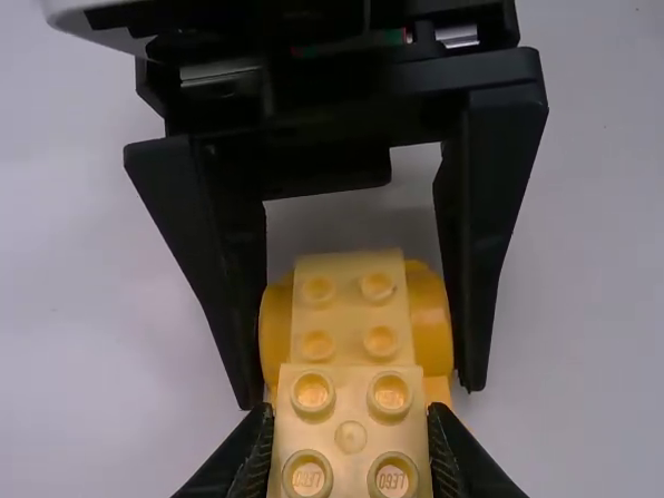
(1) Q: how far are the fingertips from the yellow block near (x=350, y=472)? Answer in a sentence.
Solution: The straight-line distance between the gripper tips and the yellow block near (x=350, y=472) is 0.011 metres.
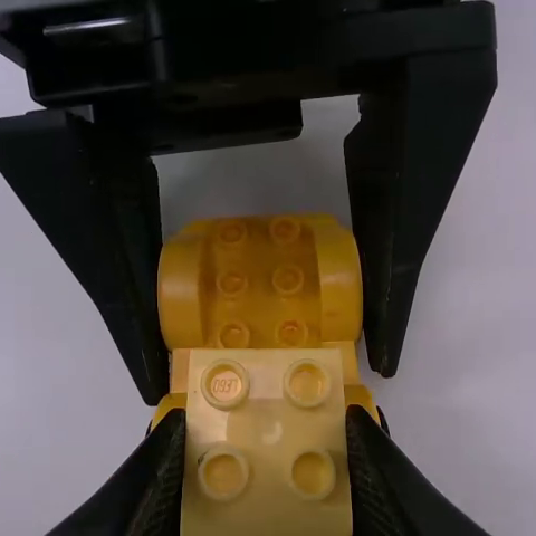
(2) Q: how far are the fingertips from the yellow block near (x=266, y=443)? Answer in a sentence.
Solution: The straight-line distance between the gripper tips and the yellow block near (x=266, y=443) is 0.010 metres.
